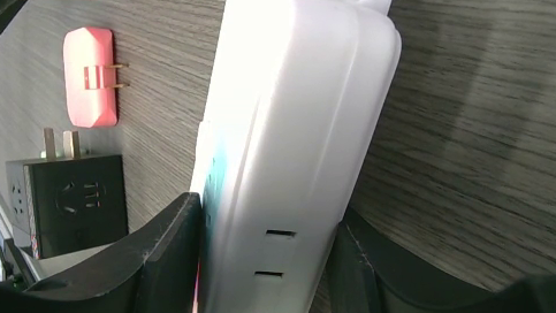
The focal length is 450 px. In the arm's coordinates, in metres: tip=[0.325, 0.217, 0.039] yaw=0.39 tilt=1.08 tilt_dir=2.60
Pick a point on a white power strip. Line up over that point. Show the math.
White power strip: at (307, 58)
Where the gripper would land: (320, 196)
Gap right in the picture ≈ 0.045 m, after correcting for the viewing angle (in raw pixels, the point is left of the landing spot)
Gap up in the picture ≈ 0.042 m
Picture right, in the arm's axes = (cos(yaw), sin(yaw)) = (cos(0.39), sin(0.39)) = (0.925, 0.380)
Picture up, in the arm's axes = (-sin(yaw), cos(yaw)) = (-0.380, 0.925)
Move = gap right * picture right + gap up * picture up = 0.045 * (0.925, 0.380) + 0.042 * (-0.380, 0.925) = (0.026, 0.056) m
Goal = tip + move = (0.325, 0.217) + (0.026, 0.056) = (0.351, 0.273) m
Distance to move = sqrt(0.026^2 + 0.056^2) = 0.062 m
Lined up before moving (within 0.02 m)? 0.062 >= 0.02, so no
